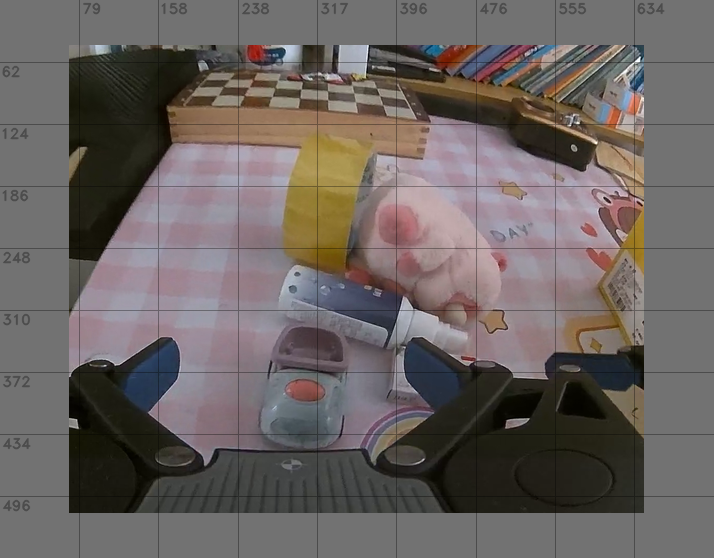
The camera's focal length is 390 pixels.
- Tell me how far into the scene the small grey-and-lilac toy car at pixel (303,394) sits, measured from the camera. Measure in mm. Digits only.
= 172
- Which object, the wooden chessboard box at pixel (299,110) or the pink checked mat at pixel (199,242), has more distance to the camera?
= wooden chessboard box
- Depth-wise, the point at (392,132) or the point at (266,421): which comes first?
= point at (266,421)
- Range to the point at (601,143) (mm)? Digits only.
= 582
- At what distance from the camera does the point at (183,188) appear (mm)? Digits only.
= 330
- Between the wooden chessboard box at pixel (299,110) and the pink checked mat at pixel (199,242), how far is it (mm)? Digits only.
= 183
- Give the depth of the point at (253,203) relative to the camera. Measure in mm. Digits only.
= 327
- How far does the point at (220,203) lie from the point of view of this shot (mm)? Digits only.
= 321
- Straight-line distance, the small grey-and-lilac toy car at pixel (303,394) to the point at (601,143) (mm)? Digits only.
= 693
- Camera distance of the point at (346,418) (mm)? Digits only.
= 208
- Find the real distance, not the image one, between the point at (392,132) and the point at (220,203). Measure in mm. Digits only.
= 199
